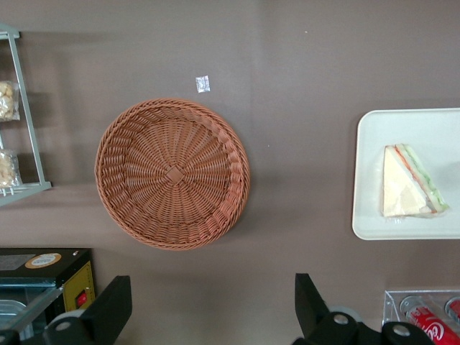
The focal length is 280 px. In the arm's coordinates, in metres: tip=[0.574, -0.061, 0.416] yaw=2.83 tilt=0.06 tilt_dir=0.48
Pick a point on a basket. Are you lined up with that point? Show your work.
Basket: at (173, 165)
Going straight down, the gripper lands at: (233, 162)
Gap right in the image ≈ -0.121 m
Gap up in the image ≈ -0.010 m
Image right, in the arm's axes = (cos(yaw), sin(yaw)) = (cos(2.83), sin(2.83)) = (-0.952, 0.307)
Image up, in the arm's axes = (-sin(yaw), cos(yaw)) = (-0.307, -0.952)
Move = gap right × image right + gap up × image up = -0.121 × (-0.952, 0.307) + (-0.010) × (-0.307, -0.952) = (0.118, -0.028) m
Goal = tip + move = (0.574, -0.061) + (0.118, -0.028) = (0.692, -0.089) m
Distance to move = √(0.118² + (-0.028)²) = 0.121 m
Lined up (within 0.02 m)? 0.121 ≥ 0.02, so no
